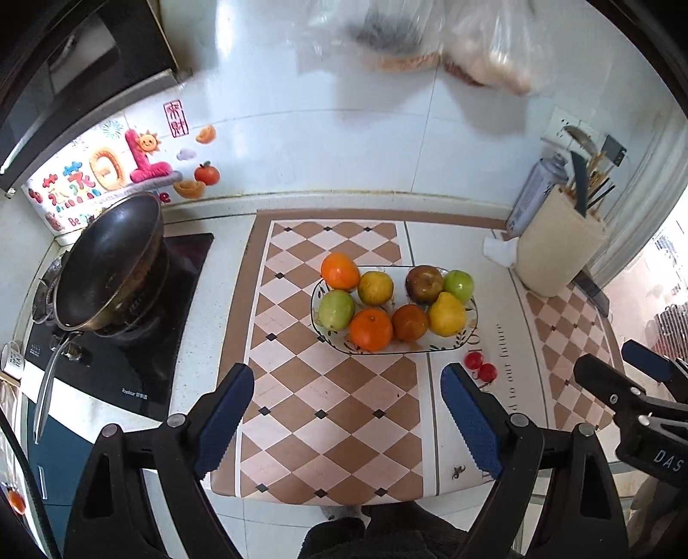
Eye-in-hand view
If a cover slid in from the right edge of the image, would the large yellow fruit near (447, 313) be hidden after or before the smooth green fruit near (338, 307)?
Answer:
before
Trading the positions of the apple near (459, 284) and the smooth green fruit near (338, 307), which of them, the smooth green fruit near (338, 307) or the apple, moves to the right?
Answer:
the smooth green fruit
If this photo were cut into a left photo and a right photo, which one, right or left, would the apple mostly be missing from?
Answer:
left
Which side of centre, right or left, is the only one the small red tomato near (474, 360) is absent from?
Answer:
left
